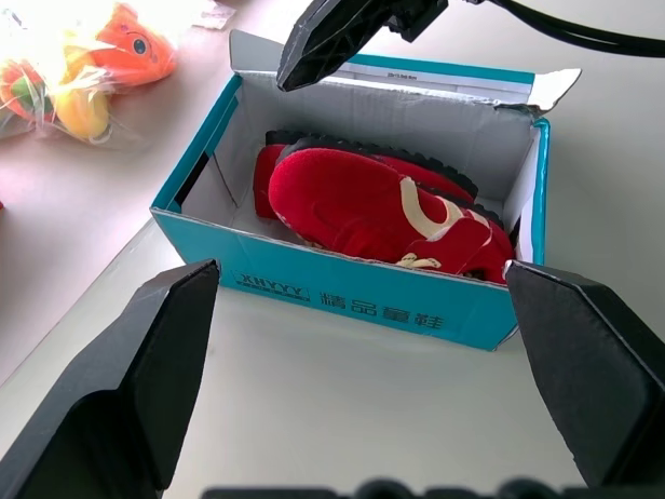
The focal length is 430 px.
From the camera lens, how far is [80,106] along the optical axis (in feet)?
1.20

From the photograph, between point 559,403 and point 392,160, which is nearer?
point 559,403

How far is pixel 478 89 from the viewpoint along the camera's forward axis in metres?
0.36

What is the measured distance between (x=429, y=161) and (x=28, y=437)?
285mm

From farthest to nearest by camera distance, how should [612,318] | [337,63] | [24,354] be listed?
[24,354] > [337,63] > [612,318]

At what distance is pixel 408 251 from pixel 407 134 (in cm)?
9.9

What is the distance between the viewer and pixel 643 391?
2.37 inches

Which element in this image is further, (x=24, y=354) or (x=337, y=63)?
(x=24, y=354)

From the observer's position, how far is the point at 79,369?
0.201 ft

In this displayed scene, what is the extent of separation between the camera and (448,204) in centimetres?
25.6

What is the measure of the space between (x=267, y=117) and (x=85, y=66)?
18.7 cm

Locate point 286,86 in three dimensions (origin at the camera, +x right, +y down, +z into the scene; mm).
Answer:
(-23, -82, 215)

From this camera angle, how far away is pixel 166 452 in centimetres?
6.9

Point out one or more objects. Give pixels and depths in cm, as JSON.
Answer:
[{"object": "box", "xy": [361, 300], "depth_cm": 26.8}]

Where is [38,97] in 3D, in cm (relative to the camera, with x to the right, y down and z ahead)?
(-26.1, -13.5, 37.3)

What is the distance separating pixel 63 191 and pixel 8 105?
0.300 ft

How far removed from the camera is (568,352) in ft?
0.25

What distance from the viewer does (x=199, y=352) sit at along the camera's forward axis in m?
0.09
